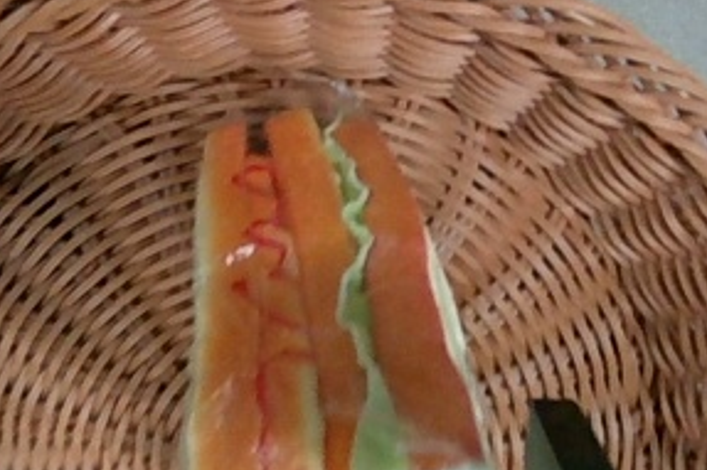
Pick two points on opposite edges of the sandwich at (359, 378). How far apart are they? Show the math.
Physical size ≈ 5.1 cm
Edge pixels: (186, 423), (465, 352)
Size in the image = √((465 − 186)² + (423 − 352)²) = 288 px
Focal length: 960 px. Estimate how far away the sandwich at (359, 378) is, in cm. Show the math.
Depth = focal length × physical size ÷ size in the image = 960 × 5.1 ÷ 288 = 17.0 cm
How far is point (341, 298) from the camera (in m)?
0.18
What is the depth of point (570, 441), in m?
0.13
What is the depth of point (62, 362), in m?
0.27
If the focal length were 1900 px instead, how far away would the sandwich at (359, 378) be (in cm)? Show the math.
Depth = focal length × physical size ÷ size in the image = 1900 × 5.1 ÷ 288 = 33.6 cm
